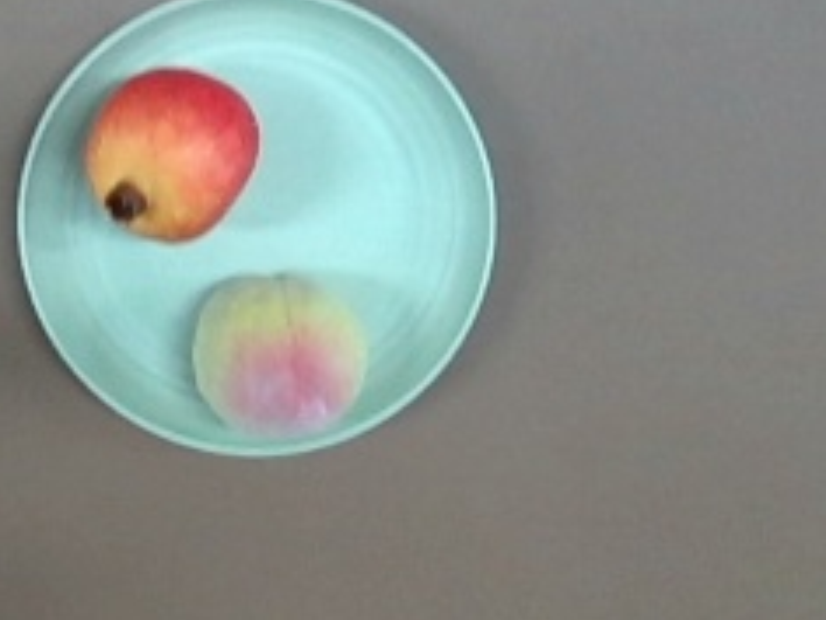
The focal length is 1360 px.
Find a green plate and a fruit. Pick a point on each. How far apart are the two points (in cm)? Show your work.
Green plate: pixel (365, 197), depth ≈ 65.2 cm
Fruit: pixel (169, 152), depth ≈ 57.1 cm
Difference in the image plane ≈ 9.3 cm
Depth difference = 65.2 - 57.1 = 8.1 cm
Straight-line distance = sqrt(difference in the image plane^2 + depth difference^2) = sqrt(9.3^2 + 8.1^2) = 12.3 cm
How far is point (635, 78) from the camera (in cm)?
64.1
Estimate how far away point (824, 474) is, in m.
0.671
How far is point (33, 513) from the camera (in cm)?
69.1
